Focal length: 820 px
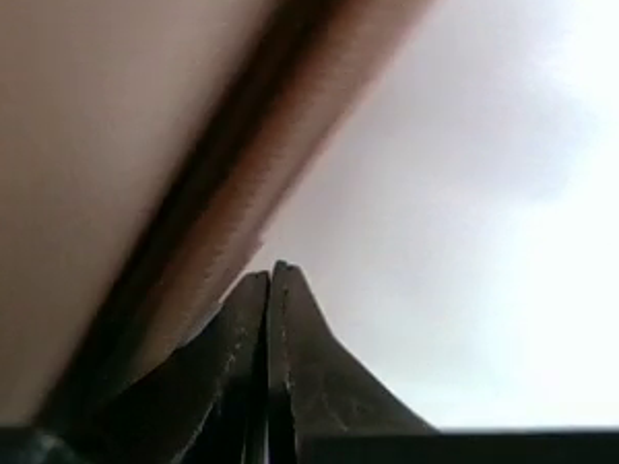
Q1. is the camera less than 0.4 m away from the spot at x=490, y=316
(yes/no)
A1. yes

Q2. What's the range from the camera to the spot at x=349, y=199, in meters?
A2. It's about 0.216 m away.

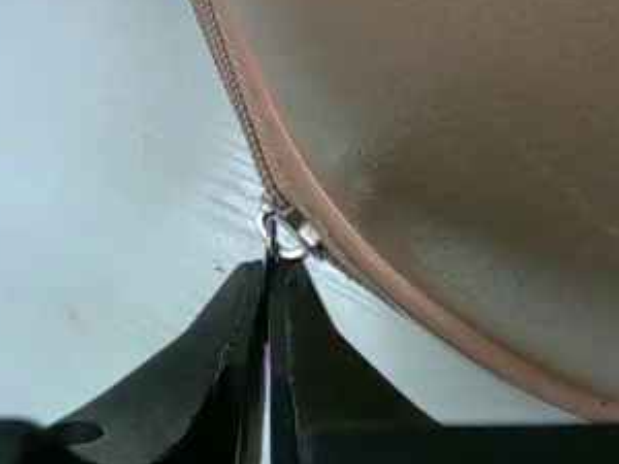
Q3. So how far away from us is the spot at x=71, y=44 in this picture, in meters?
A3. That's 0.297 m.

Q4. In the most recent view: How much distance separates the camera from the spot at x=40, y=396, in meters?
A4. I'd estimate 0.266 m.

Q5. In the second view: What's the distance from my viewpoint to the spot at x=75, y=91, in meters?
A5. It's 0.291 m away.

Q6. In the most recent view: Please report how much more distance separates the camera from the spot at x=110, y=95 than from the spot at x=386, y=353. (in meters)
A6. The spot at x=110, y=95 sits 0.043 m further back.

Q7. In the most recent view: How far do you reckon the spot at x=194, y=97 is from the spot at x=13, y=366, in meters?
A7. It's about 0.108 m.

